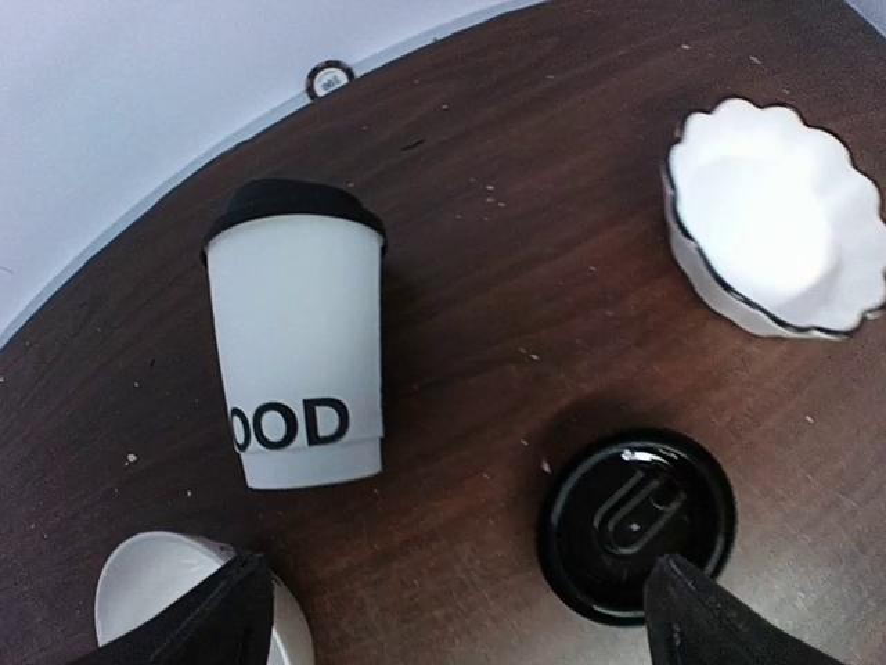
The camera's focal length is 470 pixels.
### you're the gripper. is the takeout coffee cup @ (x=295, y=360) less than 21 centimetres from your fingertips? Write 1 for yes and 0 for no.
1

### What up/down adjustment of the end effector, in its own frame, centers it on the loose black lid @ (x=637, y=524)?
down by 6.6 centimetres

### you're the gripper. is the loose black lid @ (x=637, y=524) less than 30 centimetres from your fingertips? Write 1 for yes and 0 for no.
1

